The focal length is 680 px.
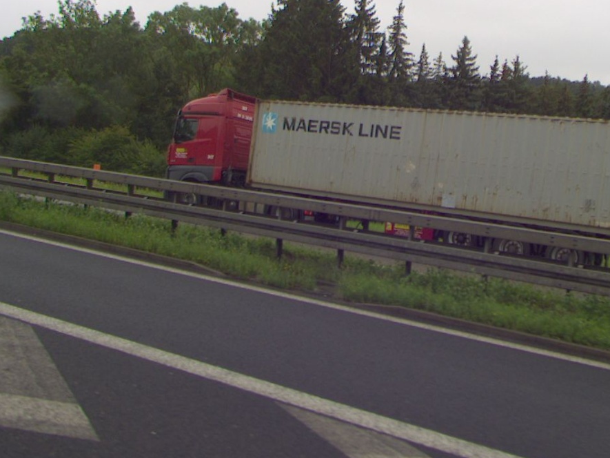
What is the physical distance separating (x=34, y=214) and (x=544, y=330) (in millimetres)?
10689

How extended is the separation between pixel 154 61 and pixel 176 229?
2605 inches

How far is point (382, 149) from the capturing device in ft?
60.0

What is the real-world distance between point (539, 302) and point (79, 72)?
65309mm

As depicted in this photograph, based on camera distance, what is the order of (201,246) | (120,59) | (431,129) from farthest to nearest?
(120,59), (431,129), (201,246)

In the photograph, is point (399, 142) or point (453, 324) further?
point (399, 142)

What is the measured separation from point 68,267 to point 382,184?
9.90m

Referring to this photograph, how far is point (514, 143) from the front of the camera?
16.2 meters

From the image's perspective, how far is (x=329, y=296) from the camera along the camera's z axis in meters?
10.4

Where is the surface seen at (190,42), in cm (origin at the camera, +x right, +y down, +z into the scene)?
(-1286, -2053, 7908)

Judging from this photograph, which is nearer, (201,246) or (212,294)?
(212,294)

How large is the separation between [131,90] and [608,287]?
72689 mm

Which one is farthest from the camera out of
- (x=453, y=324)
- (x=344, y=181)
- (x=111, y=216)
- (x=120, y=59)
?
(x=120, y=59)

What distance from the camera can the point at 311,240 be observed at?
11723mm

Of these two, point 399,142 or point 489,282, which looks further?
point 399,142

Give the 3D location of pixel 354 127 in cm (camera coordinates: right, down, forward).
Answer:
(141, -269, 1874)

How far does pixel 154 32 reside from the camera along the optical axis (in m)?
77.2

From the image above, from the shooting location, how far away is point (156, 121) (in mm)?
75846

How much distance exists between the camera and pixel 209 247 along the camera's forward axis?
1234 centimetres

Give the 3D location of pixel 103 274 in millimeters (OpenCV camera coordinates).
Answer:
(-2760, 596, 9885)

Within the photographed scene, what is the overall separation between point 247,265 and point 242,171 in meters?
10.4

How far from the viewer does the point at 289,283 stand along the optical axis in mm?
10843

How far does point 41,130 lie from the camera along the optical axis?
66356 millimetres
